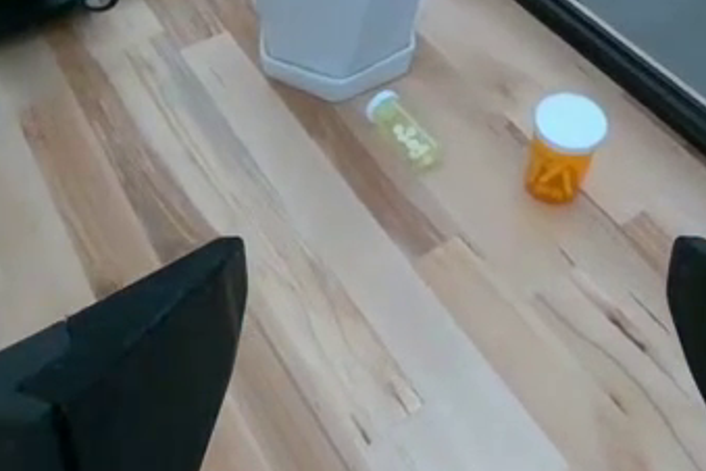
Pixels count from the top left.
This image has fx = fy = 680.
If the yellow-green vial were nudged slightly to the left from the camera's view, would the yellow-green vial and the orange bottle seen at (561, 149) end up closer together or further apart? further apart
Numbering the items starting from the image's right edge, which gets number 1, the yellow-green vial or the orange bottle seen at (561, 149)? the orange bottle
